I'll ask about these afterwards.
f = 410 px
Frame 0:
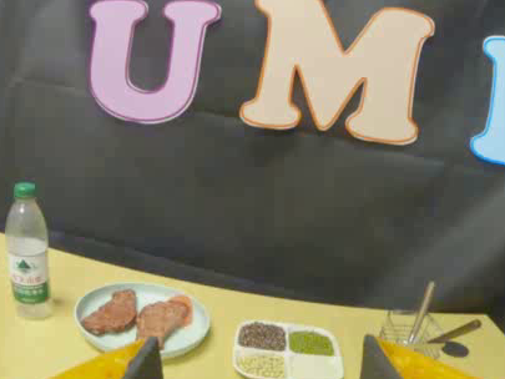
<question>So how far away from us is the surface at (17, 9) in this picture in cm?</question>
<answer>81</answer>
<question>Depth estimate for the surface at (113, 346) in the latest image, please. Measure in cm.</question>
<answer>51</answer>
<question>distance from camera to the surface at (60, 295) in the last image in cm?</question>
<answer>65</answer>
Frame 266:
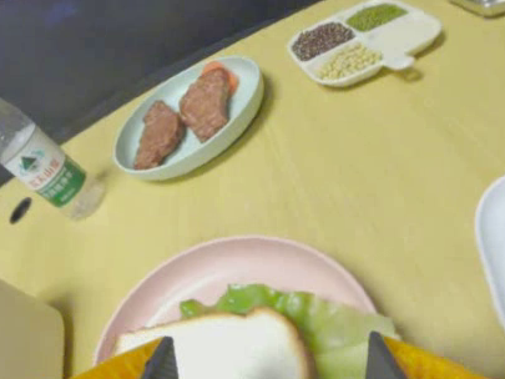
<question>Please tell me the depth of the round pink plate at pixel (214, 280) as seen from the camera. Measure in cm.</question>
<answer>29</answer>
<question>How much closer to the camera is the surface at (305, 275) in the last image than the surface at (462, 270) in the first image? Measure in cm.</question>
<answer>55</answer>
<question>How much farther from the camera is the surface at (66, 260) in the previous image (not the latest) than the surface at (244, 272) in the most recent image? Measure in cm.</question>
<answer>52</answer>
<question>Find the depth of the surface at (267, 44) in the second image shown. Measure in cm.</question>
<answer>58</answer>
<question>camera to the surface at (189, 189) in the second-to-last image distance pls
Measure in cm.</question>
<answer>89</answer>
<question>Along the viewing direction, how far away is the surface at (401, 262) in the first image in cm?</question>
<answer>85</answer>
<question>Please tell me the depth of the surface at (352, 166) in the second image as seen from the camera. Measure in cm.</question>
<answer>32</answer>
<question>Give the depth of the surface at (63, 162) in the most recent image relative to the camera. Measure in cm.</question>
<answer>44</answer>
